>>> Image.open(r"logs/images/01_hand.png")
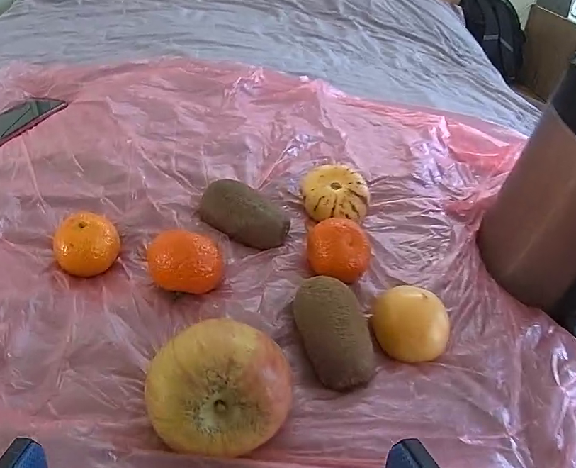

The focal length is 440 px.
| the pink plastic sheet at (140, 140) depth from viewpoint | 37 centimeters |
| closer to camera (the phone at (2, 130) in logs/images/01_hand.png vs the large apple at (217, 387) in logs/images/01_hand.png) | The large apple |
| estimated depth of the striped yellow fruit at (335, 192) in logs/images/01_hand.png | 34 centimeters |
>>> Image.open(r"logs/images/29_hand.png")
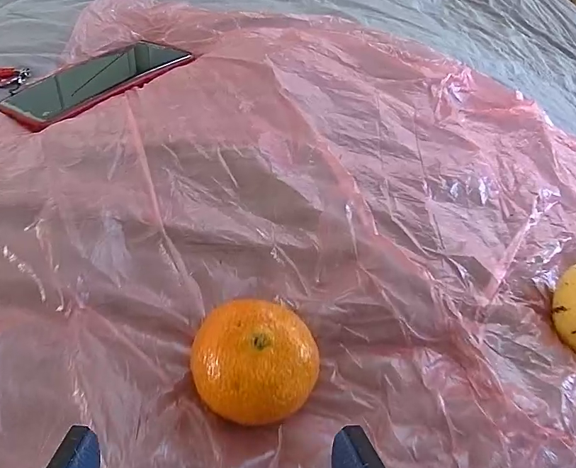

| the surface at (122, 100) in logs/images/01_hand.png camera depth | 42 centimeters |
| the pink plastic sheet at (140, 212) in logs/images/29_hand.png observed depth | 19 centimeters |
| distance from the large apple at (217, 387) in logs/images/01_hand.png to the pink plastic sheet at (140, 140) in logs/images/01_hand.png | 27 centimeters |
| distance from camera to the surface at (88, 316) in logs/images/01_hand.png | 23 centimeters |
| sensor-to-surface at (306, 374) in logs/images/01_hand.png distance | 24 centimeters |
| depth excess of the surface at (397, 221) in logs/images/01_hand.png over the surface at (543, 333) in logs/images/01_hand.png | 7 centimeters |
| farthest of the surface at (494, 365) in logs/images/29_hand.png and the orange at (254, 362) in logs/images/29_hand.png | The surface at (494, 365) in logs/images/29_hand.png |
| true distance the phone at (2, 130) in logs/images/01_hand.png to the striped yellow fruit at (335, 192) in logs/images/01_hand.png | 37 centimeters |
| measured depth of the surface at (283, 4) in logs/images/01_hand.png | 116 centimeters |
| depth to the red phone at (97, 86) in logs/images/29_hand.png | 30 centimeters |
